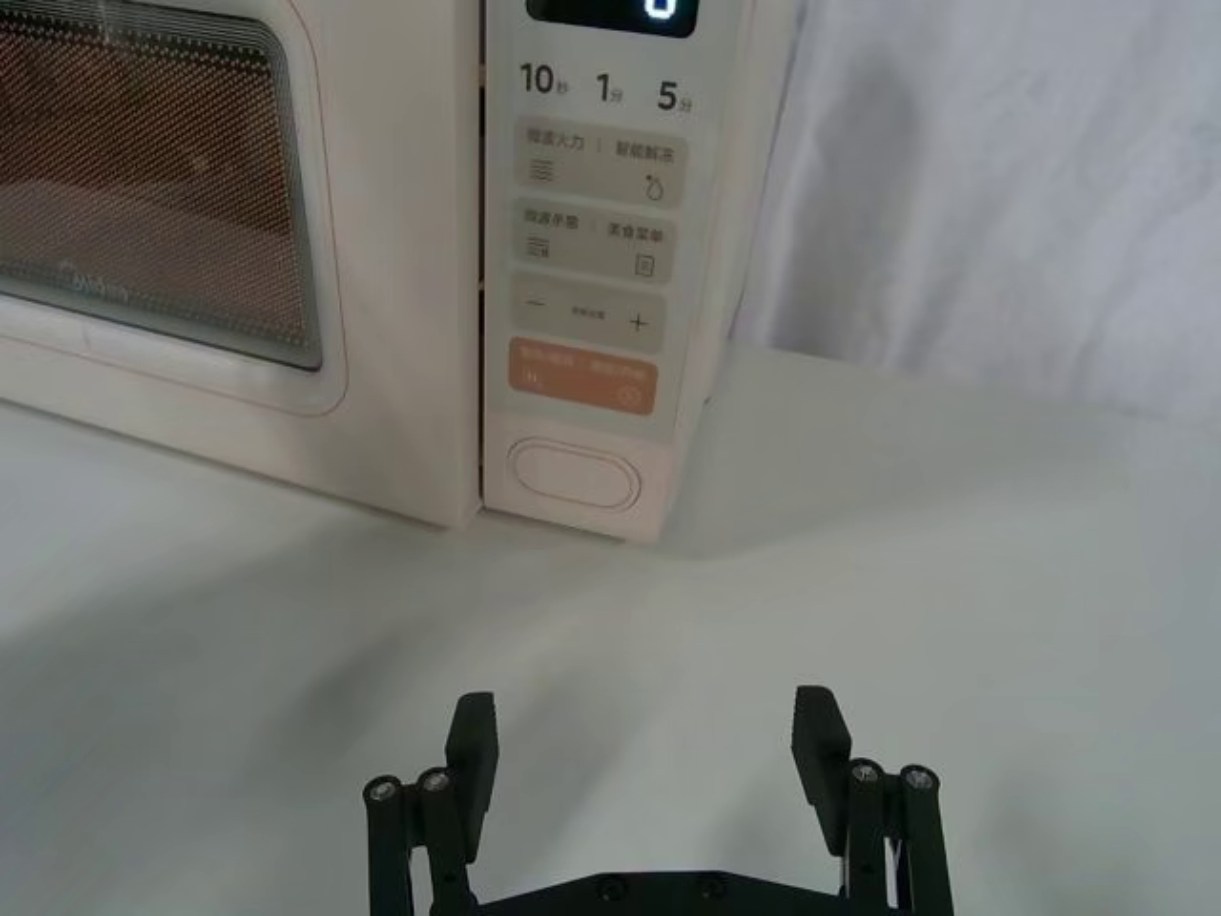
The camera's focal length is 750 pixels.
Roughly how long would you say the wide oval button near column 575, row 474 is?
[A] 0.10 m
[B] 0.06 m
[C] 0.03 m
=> B
